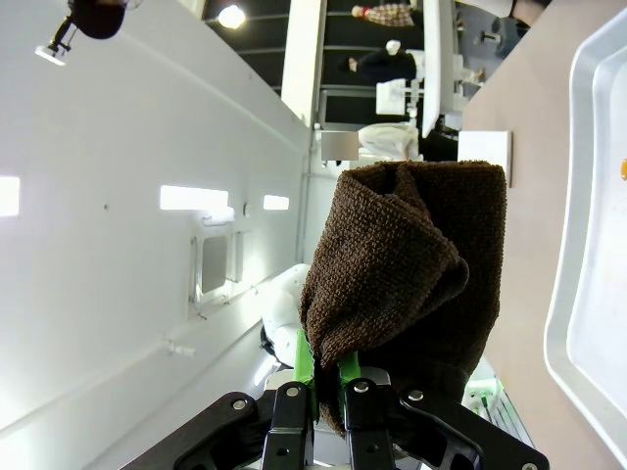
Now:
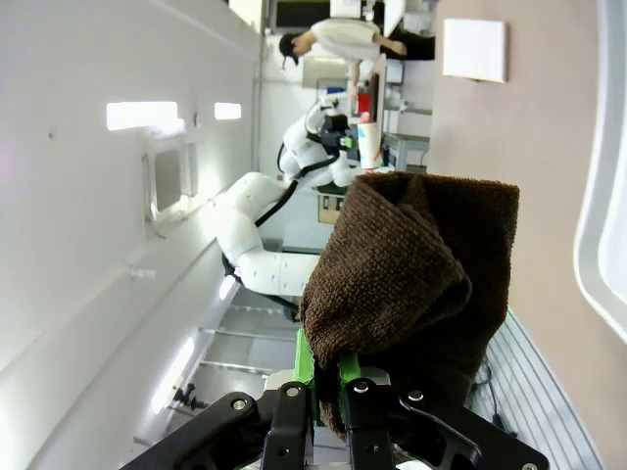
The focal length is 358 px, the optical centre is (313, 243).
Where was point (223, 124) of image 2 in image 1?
[271, 215]
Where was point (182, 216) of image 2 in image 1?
[225, 301]
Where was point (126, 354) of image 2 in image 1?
[155, 423]
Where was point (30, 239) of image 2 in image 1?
[77, 299]
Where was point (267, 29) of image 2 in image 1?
[317, 124]
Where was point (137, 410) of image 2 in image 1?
out of view
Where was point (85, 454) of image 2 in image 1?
out of view
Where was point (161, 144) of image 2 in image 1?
[210, 229]
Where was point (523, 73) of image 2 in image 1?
[521, 179]
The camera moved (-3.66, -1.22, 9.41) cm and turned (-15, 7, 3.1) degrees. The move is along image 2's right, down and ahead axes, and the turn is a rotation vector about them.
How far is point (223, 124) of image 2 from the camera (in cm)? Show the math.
Same point in image 1: (271, 215)
Lens distortion: too large to triangulate
Depth ~ 417.0 cm
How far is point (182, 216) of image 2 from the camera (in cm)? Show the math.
Same point in image 1: (225, 301)
Lens distortion: small
Without the rotation = (225, 301) rotated by (15, -7, -3.1) degrees = (179, 213)
Shift in x = 179 - 182 = -3 px, too small to triangulate
Depth ~ 337.4 cm
